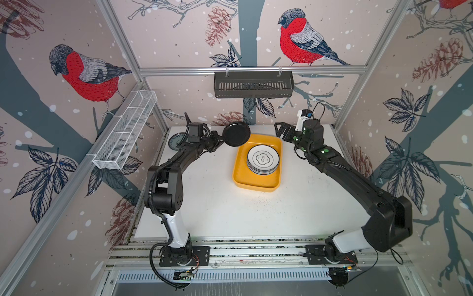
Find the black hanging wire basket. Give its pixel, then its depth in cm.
(279, 83), 95.3 cm
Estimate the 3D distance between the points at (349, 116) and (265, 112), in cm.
53.4
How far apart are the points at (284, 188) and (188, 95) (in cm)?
77.1
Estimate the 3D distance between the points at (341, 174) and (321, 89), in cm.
70.4
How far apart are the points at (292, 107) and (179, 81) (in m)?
0.705
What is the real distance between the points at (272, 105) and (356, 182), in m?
0.756
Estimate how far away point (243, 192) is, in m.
0.926
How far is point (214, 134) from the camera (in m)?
0.856
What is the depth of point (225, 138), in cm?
92.1
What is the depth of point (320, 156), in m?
0.576
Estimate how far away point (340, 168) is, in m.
0.532
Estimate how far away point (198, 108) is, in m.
1.158
